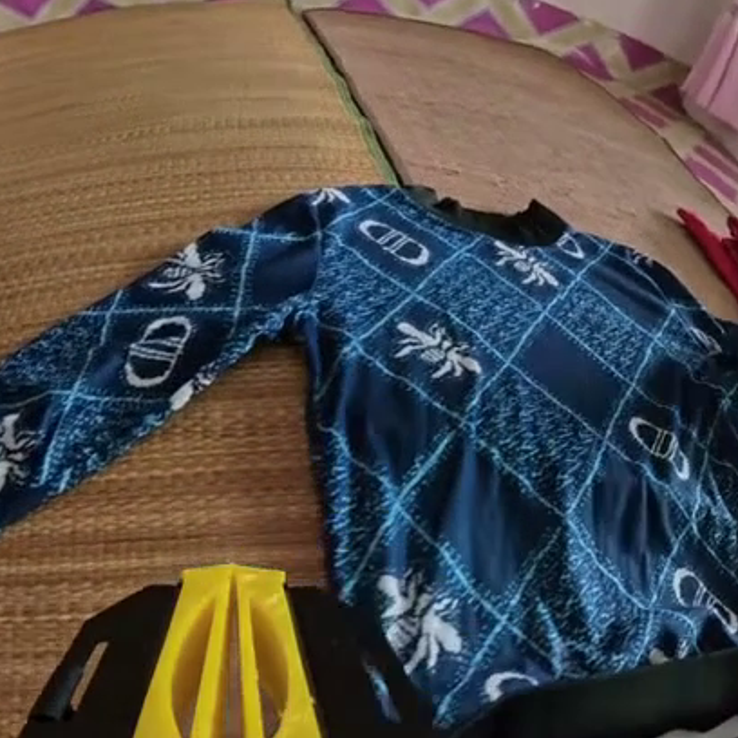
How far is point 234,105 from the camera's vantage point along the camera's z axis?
0.78 meters

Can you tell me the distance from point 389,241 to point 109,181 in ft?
1.13

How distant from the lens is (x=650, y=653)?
31.7 centimetres

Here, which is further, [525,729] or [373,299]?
[373,299]

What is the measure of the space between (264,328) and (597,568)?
0.32 meters

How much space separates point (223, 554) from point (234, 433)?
0.313 feet

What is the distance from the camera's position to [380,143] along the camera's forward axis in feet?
2.48

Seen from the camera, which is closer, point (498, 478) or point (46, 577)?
point (46, 577)

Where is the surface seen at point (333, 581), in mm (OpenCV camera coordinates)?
(-19, 131, 300)

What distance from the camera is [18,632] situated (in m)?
0.23

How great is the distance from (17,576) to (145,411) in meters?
0.15

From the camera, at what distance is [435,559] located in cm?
32.5

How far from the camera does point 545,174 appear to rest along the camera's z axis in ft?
2.78

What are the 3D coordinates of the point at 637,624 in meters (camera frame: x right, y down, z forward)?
(0.213, 0.167, 0.331)

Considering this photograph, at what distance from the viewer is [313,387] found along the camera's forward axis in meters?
0.39

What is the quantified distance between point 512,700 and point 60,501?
12.76 inches

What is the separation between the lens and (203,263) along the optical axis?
1.566 feet

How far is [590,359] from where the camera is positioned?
52.9 cm

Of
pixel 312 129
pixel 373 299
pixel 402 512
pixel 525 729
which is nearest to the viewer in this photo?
pixel 525 729

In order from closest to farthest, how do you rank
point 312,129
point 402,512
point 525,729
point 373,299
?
point 525,729 < point 402,512 < point 373,299 < point 312,129

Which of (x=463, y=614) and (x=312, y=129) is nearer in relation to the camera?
(x=463, y=614)

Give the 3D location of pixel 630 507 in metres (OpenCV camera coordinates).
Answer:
(0.226, 0.097, 0.404)

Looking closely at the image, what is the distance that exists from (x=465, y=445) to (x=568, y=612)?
0.14m
